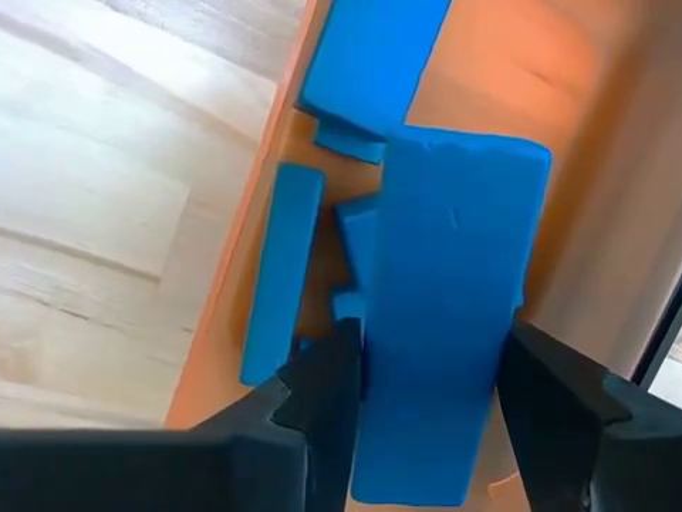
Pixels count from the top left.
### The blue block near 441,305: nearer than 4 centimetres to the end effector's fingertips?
yes

